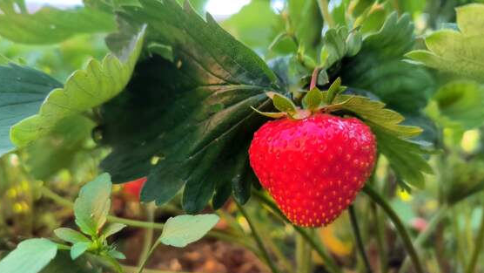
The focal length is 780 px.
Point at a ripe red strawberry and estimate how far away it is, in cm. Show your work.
Position in the image: (313, 165)
Edge pixels: (254, 171), (375, 157)
Size in pixels = sqrt((375 - 254)**2 + (171 - 157)**2) = 122 px
Real size ~ 3.5 cm
Depth = focal length * real size / size in pixels = 780 * 3.5 / 122 = 22.4 cm
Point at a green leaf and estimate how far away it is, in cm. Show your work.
Position in the image: (82, 92)
Edge pixels: (14, 142), (143, 37)
Size in pixels = sqrt((143 - 14)**2 + (142 - 37)**2) = 166 px
Real size ~ 4.7 cm
Depth = focal length * real size / size in pixels = 780 * 4.7 / 166 = 22.1 cm
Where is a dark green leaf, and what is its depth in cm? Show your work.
Position in the image: (387, 67)
Edge pixels: (364, 38), (421, 106)
Size in pixels = sqrt((421 - 364)**2 + (106 - 38)**2) = 89 px
Real size ~ 2.9 cm
Depth = focal length * real size / size in pixels = 780 * 2.9 / 89 = 25.4 cm
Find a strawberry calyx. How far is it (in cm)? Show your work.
Position in the image: (308, 103)
Edge pixels: (256, 112), (348, 99)
Size in pixels = sqrt((348 - 256)**2 + (112 - 99)**2) = 93 px
Real size ~ 2.7 cm
Depth = focal length * real size / size in pixels = 780 * 2.7 / 93 = 22.6 cm
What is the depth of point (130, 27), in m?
0.24
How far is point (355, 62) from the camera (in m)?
0.25
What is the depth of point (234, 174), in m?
0.25
